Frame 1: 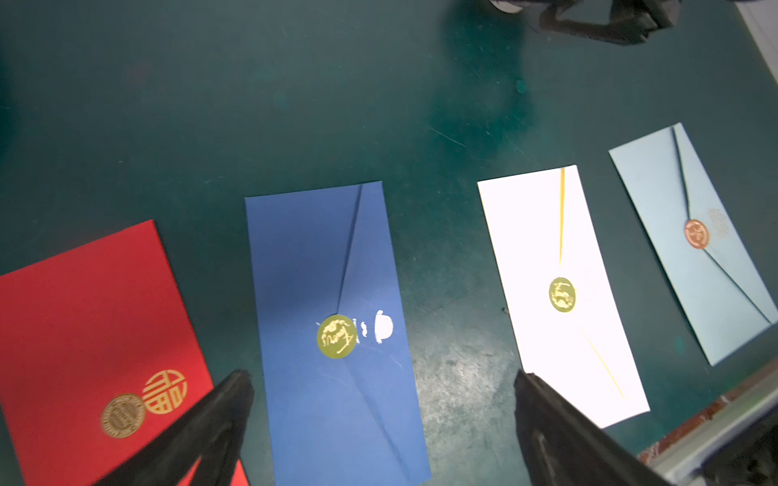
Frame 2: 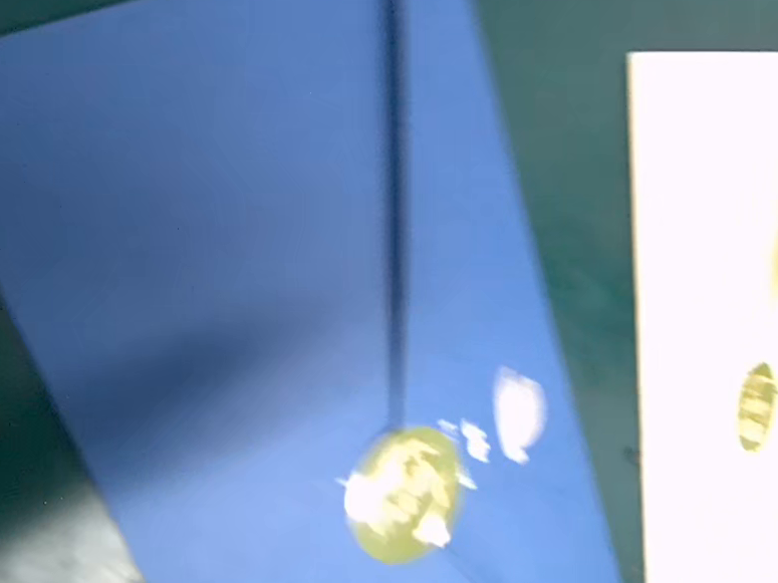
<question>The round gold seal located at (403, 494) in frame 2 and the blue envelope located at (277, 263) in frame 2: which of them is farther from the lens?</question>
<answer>the round gold seal</answer>
